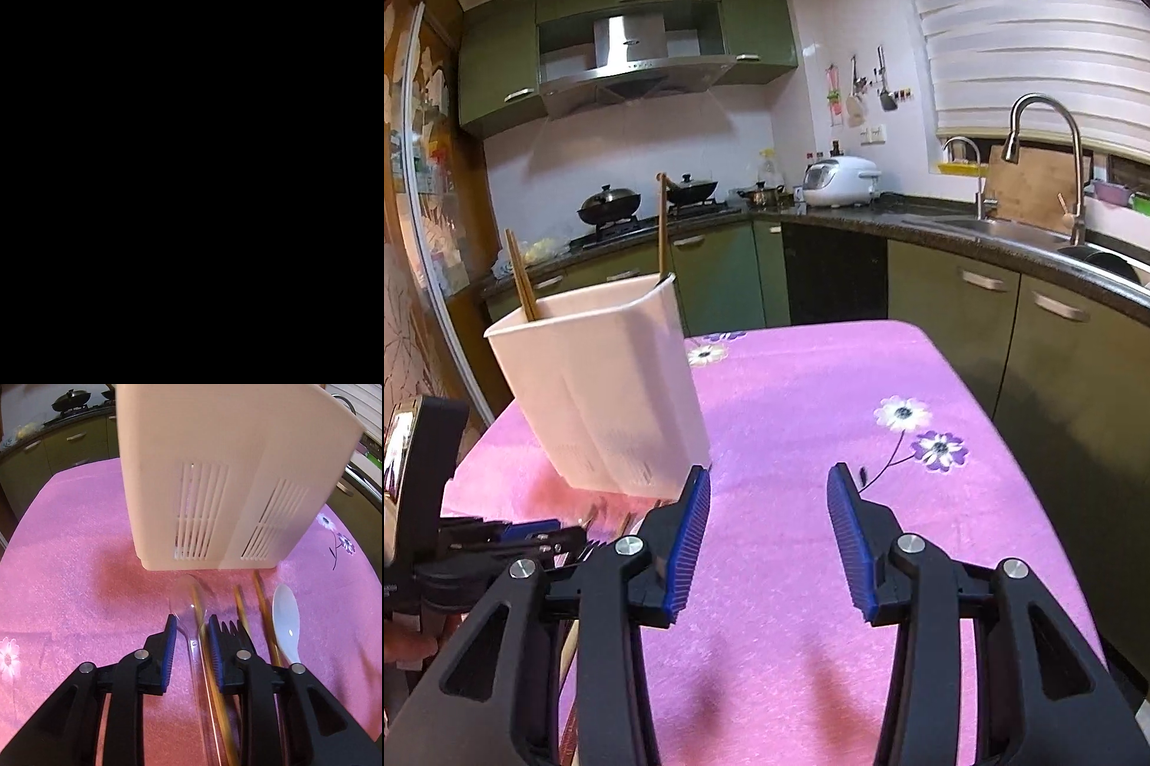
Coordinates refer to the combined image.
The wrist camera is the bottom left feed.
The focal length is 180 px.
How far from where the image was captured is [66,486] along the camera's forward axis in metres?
0.229

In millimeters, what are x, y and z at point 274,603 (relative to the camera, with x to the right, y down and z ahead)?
(67, 23, 133)

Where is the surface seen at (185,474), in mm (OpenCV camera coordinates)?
(-3, -50, 80)

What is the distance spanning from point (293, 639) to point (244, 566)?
7.8cm

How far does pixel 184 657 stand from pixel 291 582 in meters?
0.127

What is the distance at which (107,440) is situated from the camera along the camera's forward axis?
0.977 metres

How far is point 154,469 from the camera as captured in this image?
7.5cm

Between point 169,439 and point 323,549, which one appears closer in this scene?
point 169,439

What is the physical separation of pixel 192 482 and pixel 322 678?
0.607ft

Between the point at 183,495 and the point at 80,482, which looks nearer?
the point at 183,495

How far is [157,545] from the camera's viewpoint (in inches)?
4.92

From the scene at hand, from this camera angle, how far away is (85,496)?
0.692 ft

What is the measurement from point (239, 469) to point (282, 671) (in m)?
0.101

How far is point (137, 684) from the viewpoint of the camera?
0.204 feet

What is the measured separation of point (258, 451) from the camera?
69 mm

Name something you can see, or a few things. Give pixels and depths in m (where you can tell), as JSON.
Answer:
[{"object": "pink tablecloth", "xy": [70, 571], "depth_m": 0.143}, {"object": "clear plastic spoon", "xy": [191, 615]}, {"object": "white utensil holder", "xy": [222, 481], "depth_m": 0.084}]

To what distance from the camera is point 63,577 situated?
0.456 ft

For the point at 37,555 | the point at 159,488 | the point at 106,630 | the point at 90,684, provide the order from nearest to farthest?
1. the point at 90,684
2. the point at 159,488
3. the point at 106,630
4. the point at 37,555
